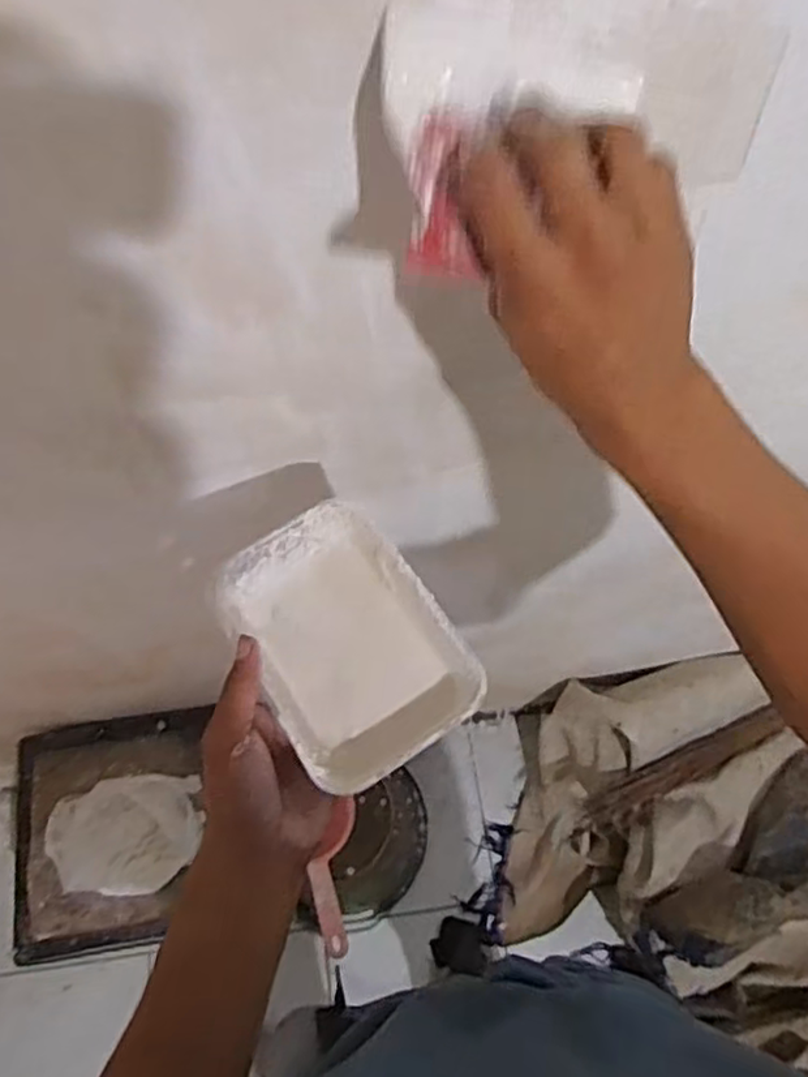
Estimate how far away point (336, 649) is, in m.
0.487
